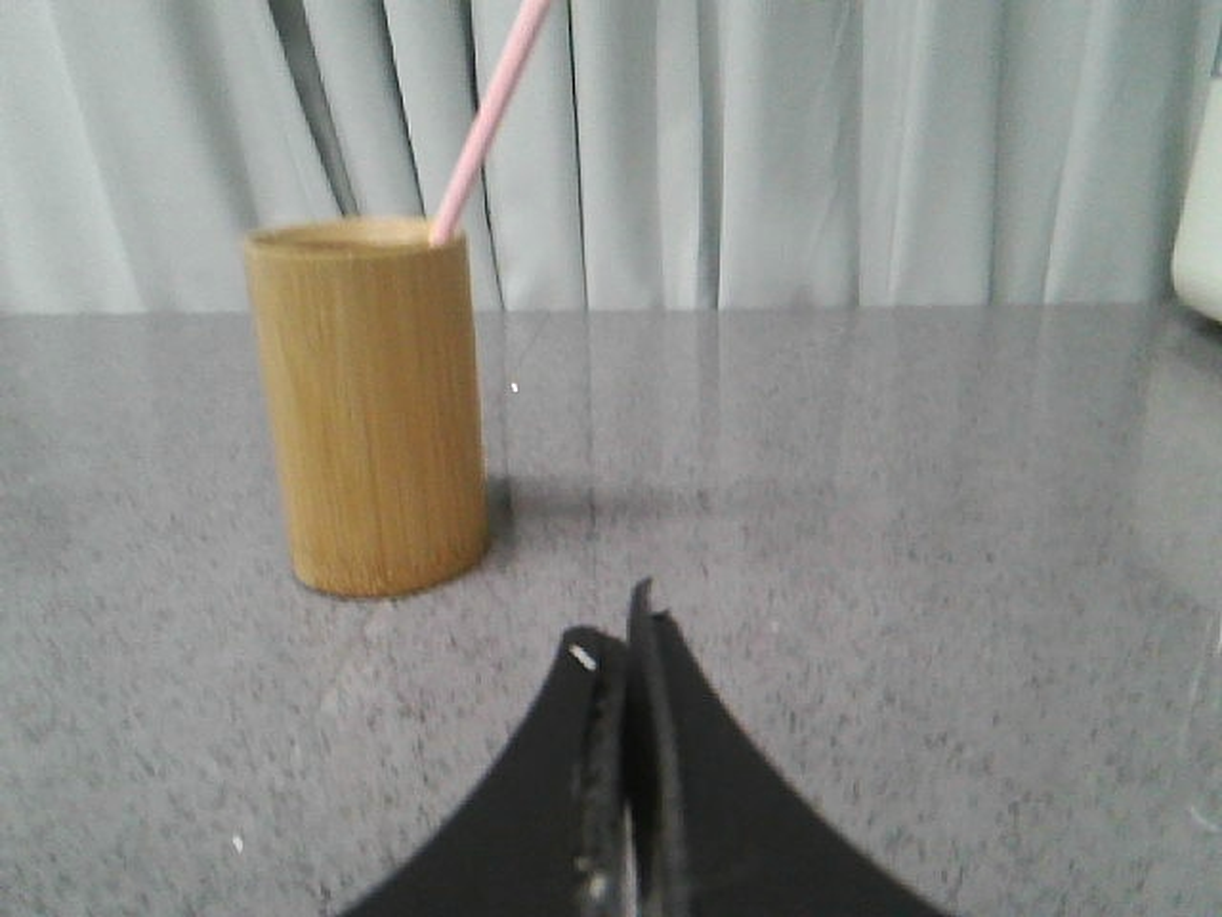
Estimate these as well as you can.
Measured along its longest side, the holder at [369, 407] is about 15.2 centimeters.
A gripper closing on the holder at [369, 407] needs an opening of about 7.7 centimeters.
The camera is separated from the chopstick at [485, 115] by 32.2 centimeters.
